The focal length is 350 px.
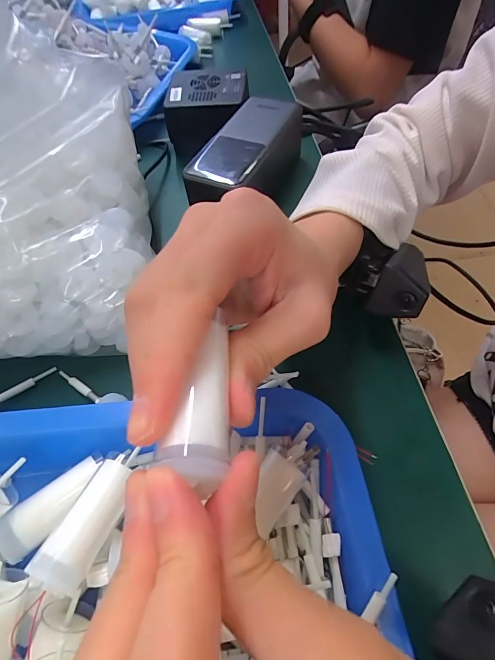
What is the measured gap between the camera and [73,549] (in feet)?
0.434

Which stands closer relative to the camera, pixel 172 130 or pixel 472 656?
pixel 472 656

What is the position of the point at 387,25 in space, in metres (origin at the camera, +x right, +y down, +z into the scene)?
(0.202, -0.438, 0.502)

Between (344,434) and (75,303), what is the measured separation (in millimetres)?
171

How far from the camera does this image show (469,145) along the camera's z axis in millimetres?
251

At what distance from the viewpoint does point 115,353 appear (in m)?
0.235

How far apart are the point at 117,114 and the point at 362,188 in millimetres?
190

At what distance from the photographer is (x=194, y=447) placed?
8.5cm

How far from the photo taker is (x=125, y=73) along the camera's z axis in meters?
0.396

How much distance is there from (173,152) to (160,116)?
0.039 metres

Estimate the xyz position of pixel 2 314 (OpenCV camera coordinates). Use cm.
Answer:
(-14.2, -0.9, 20.1)

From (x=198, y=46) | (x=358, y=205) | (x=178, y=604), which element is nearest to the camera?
(x=178, y=604)

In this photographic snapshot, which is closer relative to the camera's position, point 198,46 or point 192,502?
point 192,502

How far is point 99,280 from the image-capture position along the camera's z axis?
21.2 cm

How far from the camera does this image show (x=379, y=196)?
8.09 inches

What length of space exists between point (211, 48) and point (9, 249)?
18.44 inches

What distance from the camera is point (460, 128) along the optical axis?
24.1cm

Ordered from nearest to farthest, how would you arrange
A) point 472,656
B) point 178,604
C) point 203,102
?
point 178,604
point 472,656
point 203,102

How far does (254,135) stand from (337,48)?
438 millimetres

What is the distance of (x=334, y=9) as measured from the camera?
20.74 inches

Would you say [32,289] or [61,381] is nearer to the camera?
[32,289]

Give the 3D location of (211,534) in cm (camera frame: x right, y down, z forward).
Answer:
(-0.8, 4.2, 7.2)

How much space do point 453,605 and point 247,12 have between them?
737 mm
